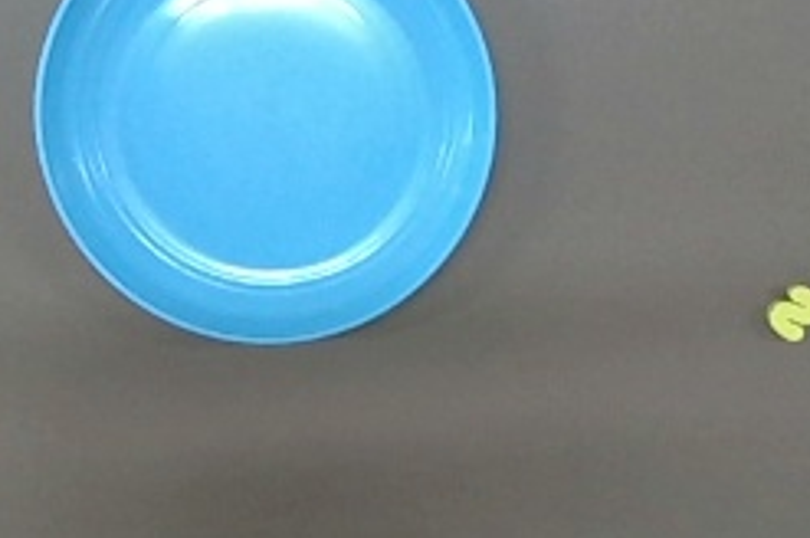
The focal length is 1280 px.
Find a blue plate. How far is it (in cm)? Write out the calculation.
Pixel: (267, 83)
Edges: (37, 114), (493, 114)
Span in the image = 493 − 37 = 456 px
Real span ≈ 19.5 cm
Depth = focal length × real span / span in the image = 1280 × 19.5 / 456 = 54.7 cm
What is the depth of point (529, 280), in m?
0.579
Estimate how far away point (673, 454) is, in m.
0.590
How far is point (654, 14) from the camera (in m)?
0.565
